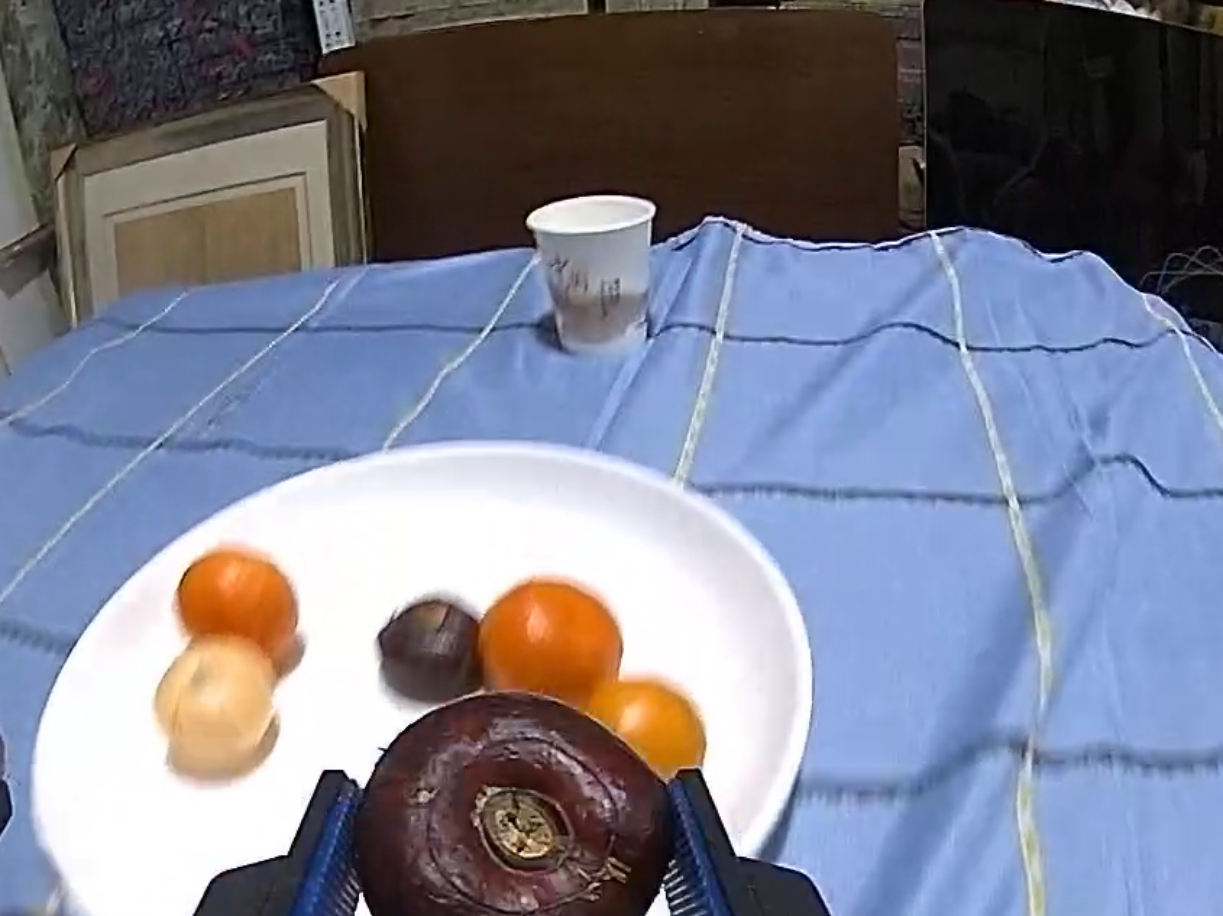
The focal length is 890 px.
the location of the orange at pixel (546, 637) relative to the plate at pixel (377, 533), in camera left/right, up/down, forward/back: 7 cm to the right, 4 cm down and 10 cm back
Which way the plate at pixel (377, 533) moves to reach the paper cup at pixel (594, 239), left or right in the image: right.
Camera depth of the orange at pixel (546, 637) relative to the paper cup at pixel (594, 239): closer.
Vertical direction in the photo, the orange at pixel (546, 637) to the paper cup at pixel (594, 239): up.
